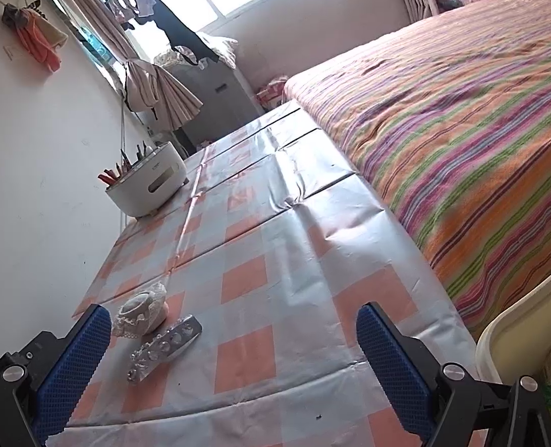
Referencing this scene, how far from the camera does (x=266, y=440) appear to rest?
0.557 feet

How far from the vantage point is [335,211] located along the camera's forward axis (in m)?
0.35

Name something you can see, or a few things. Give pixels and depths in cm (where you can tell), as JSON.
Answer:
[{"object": "cream-coloured bin", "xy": [534, 322]}, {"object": "lace bowl", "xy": [143, 312]}, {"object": "pill sheet", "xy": [165, 347], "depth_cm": 27.8}]

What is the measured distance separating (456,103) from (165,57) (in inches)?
73.71

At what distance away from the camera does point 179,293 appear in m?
0.38

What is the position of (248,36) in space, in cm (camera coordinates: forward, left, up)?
(225.0, 18.2, 156.0)

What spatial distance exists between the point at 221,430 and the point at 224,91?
6.912 feet

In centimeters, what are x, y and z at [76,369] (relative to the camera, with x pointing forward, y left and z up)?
(7.5, 6.1, -4.7)

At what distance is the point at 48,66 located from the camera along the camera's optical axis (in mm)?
922

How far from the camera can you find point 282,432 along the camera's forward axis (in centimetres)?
17.1

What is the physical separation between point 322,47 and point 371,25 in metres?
0.52

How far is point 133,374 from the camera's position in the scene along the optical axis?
0.25 m

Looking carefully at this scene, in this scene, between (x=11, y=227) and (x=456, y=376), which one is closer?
(x=456, y=376)

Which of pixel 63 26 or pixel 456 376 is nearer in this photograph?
pixel 456 376

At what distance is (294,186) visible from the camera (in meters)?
0.46

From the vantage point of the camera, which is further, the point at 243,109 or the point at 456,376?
the point at 243,109

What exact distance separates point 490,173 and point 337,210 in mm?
179

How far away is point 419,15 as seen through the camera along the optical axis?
204.0 cm
